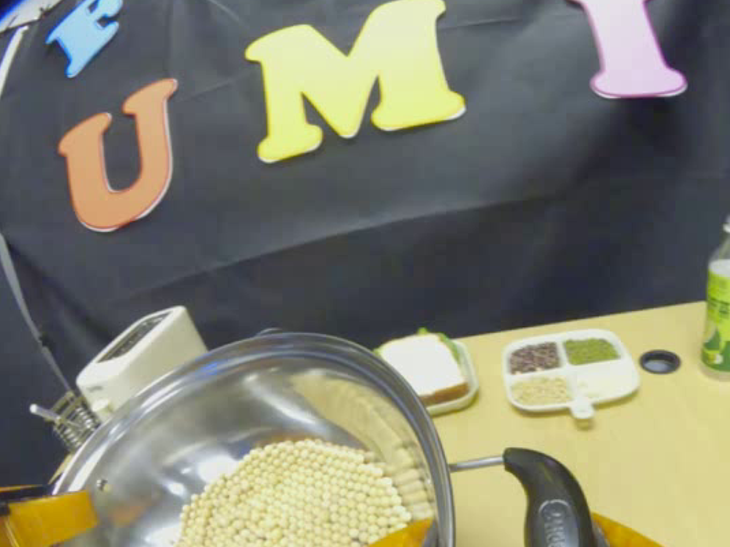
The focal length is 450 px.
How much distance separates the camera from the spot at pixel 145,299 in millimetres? 823 millimeters
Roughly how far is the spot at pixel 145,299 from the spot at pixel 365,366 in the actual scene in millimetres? 778 millimeters
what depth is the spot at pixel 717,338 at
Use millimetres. 360 millimeters
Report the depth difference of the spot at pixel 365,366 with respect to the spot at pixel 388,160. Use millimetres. -552 millimeters
